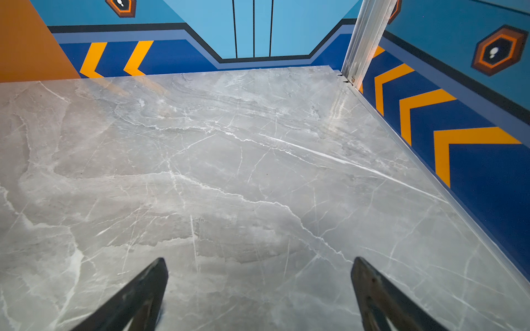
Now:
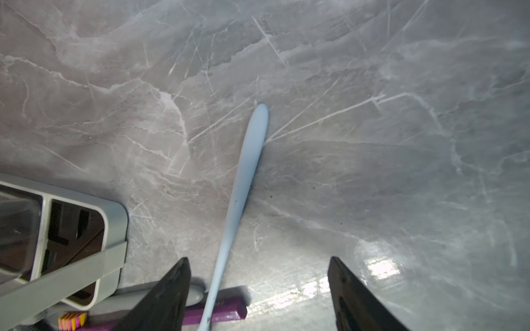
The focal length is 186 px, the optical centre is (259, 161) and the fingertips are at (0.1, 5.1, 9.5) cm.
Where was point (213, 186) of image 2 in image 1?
out of view
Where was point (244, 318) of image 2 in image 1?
out of view
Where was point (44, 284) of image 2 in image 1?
out of view
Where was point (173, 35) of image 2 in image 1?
[125, 203]
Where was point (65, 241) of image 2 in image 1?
out of view
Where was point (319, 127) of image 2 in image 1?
out of view
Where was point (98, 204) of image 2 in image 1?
out of view
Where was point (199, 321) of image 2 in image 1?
out of view
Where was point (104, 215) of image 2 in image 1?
out of view
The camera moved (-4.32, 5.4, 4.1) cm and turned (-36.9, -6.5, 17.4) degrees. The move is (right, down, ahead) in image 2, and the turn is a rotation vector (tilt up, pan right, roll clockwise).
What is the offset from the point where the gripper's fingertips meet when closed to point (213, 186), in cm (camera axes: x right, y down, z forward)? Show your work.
Match in image 1: out of view, so can't triangulate
Depth ≈ 15.6 cm
Right of the camera ≈ -3.9 cm
Down from the camera ≈ 1.9 cm
Offset = (right, down, depth) - fingertips = (-3.9, 1.9, 15.6) - (0.1, 5.1, 9.5) = (-4.0, -3.2, 6.1) cm
Would closing now pinch that exact spot? no
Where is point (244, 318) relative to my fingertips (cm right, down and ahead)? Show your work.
Match in image 1: out of view, so can't triangulate
Depth ≈ 13.8 cm
Right of the camera ≈ -1.1 cm
Down from the camera ≈ 10.9 cm
Offset = (right, down, depth) - fingertips = (-1.1, 10.9, 13.8) - (0.1, 5.1, 9.5) = (-1.2, 5.8, 4.3) cm
Would closing now pinch that exact spot? no
